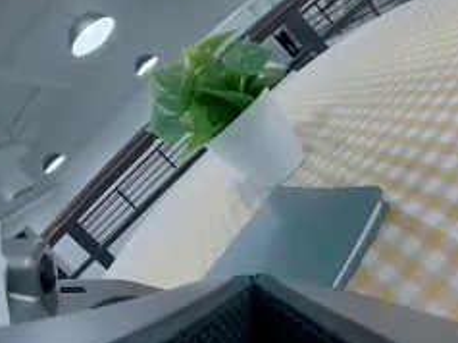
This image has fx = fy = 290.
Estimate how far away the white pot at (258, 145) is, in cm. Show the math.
Physical span ≈ 8.2 cm
Edge pixels: (236, 171), (289, 123)
Span in pixels = √((289 − 236)² + (171 − 123)²) = 72 px
Distance from the camera = focal length × physical span ÷ span in pixels = 290 × 8.2 ÷ 72 = 33.0 cm
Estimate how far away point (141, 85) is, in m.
4.986
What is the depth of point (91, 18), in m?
2.327
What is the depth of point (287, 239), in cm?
22.1
